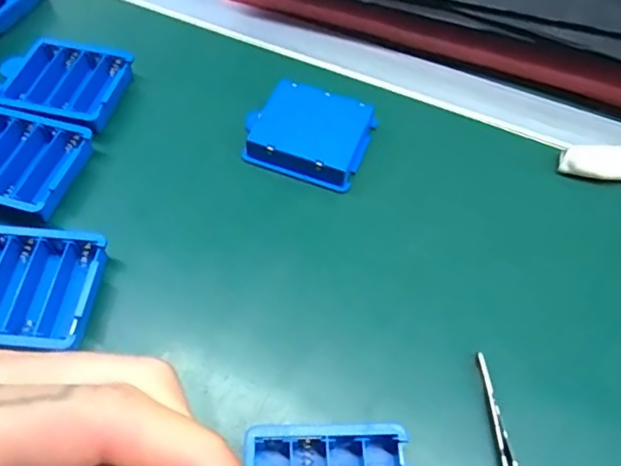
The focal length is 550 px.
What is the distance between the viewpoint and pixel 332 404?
0.854 ft

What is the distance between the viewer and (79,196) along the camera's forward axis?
0.32 m

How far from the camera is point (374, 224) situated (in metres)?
0.31

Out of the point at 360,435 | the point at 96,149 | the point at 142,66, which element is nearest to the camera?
the point at 360,435

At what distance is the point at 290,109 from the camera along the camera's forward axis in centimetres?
33.8

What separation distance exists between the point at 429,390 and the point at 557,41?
23.9 cm

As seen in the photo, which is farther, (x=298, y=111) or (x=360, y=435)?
(x=298, y=111)

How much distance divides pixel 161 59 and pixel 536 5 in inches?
9.95

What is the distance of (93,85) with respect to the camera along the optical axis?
352mm

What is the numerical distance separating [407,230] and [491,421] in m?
0.11

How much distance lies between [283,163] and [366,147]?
0.06m

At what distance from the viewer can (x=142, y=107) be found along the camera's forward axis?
362 millimetres

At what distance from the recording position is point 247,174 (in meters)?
0.33

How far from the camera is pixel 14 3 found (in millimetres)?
385

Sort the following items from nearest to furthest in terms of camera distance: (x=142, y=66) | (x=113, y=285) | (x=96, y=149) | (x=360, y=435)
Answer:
(x=360, y=435) < (x=113, y=285) < (x=96, y=149) < (x=142, y=66)

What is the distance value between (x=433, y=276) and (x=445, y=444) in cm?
8.5

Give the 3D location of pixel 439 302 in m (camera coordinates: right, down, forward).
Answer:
(0.067, 0.036, 0.286)

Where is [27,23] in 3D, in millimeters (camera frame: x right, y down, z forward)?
(-210, -155, 401)

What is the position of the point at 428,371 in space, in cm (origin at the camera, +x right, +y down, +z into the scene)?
(5.7, 6.7, 26.7)

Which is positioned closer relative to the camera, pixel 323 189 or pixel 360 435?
pixel 360 435

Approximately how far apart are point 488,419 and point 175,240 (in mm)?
186

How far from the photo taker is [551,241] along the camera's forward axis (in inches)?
12.58

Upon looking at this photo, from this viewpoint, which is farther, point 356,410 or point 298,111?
point 298,111
